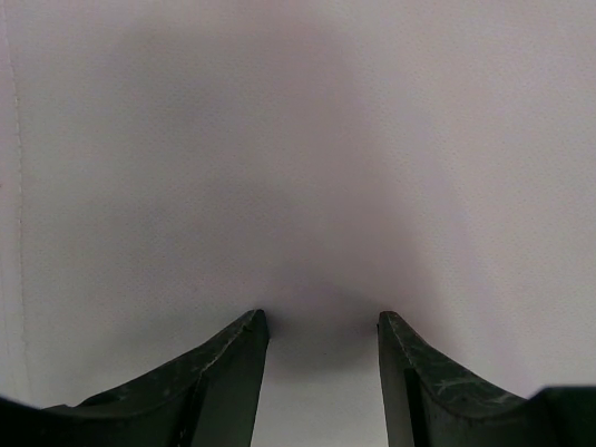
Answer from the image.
How far are the tips of the gripper jaws from the pink cloth seen at (323, 167)?
5.1 centimetres.

